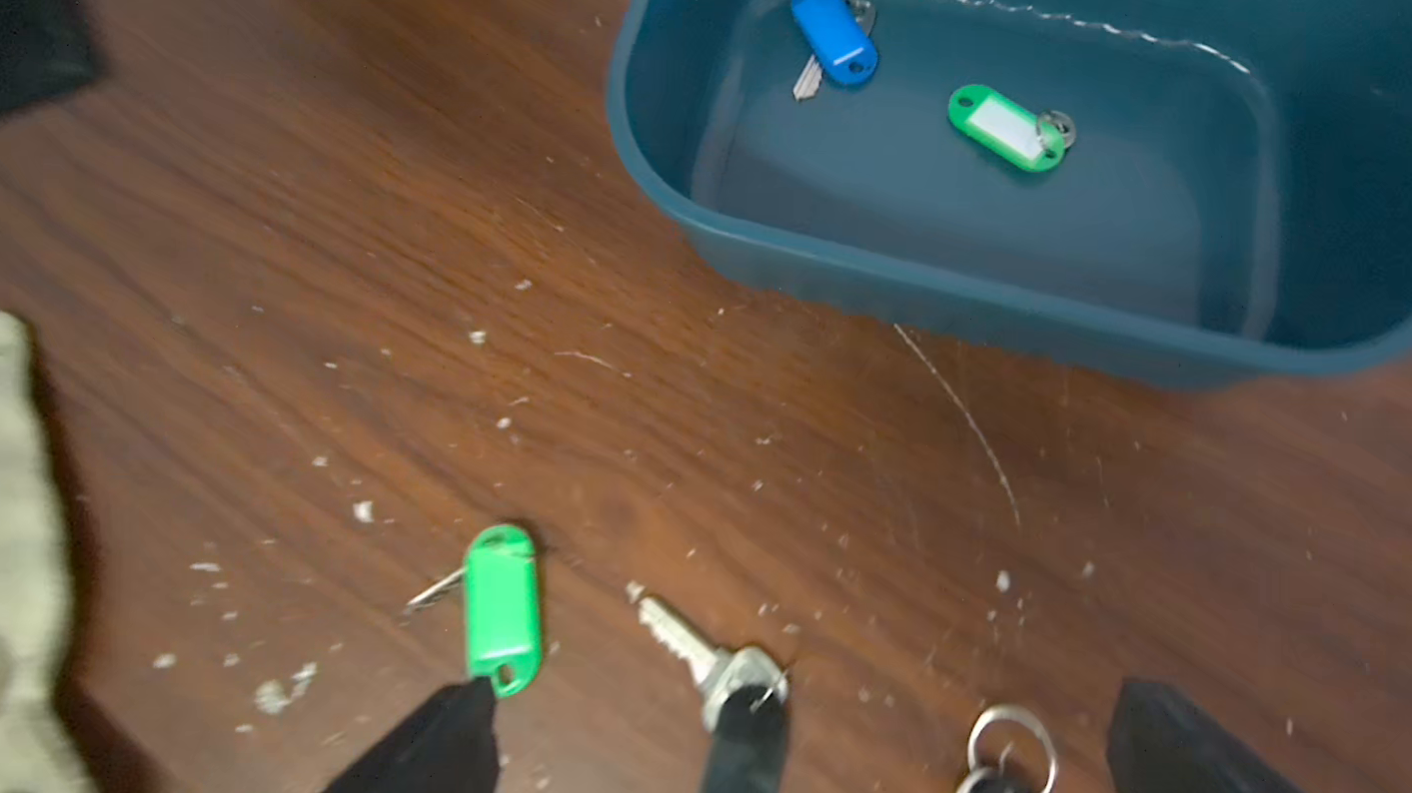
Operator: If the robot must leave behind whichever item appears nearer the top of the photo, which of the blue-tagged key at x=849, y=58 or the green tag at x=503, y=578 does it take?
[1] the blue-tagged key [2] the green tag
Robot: [2] the green tag
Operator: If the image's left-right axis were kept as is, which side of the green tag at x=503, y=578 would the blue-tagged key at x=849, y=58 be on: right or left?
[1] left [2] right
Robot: [2] right
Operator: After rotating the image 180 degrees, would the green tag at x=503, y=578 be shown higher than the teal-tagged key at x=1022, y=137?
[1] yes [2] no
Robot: [1] yes
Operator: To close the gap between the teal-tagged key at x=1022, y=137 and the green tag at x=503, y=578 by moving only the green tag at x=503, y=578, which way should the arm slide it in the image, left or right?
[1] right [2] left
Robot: [1] right
